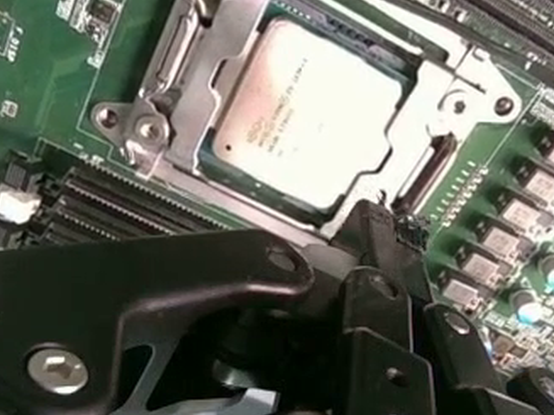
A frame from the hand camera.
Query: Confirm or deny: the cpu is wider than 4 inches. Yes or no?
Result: No
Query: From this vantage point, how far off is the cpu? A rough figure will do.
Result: 7 inches
